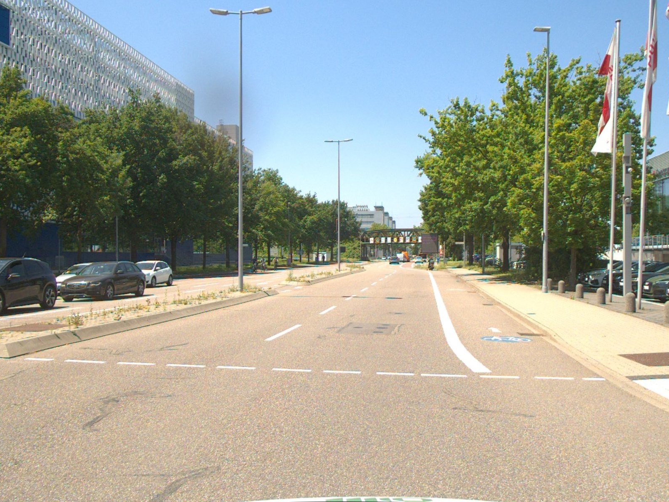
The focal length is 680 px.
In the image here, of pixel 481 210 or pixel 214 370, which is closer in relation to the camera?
pixel 214 370

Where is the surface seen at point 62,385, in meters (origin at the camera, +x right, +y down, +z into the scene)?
(-3.10, 1.46, 7.74)

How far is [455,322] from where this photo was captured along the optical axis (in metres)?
16.6

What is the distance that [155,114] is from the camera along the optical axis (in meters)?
64.3

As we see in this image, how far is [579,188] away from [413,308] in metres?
10.8

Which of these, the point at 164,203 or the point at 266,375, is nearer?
the point at 266,375

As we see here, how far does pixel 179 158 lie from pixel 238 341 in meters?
50.8

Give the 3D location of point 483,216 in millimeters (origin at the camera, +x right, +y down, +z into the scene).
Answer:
(9577, -2140, 43062)

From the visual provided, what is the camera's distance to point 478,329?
14948 millimetres

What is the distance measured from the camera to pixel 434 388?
7906 mm

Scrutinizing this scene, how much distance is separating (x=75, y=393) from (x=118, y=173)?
48.6m

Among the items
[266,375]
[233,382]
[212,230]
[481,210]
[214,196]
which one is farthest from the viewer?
[212,230]

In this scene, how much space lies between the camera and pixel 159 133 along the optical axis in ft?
210

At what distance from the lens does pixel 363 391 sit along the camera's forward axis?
7740 millimetres

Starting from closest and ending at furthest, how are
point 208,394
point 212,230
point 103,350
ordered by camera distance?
1. point 208,394
2. point 103,350
3. point 212,230

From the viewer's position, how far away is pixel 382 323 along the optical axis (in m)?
16.3

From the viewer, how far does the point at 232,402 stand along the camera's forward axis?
7.18m

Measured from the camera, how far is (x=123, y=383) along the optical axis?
7977 mm

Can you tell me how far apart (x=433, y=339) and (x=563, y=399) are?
541 centimetres

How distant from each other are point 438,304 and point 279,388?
15.5 m

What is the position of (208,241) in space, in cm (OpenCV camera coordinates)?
(-1470, -103, 7899)

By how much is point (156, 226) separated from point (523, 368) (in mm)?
56068
